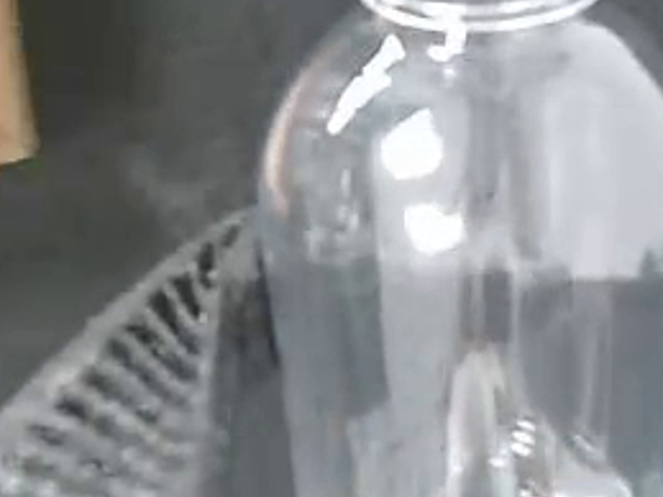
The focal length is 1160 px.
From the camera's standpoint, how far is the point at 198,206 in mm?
244

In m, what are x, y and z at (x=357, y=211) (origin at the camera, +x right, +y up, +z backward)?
(0.002, 0.003, -0.100)

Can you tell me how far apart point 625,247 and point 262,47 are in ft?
0.537

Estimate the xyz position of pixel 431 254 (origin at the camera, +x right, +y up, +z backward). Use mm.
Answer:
(8, -1, -96)

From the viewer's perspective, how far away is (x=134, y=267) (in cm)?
24.3

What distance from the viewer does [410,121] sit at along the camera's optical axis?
0.096 metres

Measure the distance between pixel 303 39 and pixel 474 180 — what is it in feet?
0.526

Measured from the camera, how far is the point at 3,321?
9.65 inches

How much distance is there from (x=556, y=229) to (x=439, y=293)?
11 mm

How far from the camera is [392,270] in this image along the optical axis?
9.9 centimetres

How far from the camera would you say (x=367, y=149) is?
0.099 meters

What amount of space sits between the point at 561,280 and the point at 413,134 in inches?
0.68

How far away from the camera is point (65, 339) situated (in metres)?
0.243

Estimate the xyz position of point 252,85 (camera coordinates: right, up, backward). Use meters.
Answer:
(-0.017, 0.035, -0.247)

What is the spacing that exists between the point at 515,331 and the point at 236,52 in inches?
6.47

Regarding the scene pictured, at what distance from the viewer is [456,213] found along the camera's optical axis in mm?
95

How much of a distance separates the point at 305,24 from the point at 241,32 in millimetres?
14

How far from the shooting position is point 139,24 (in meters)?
0.254
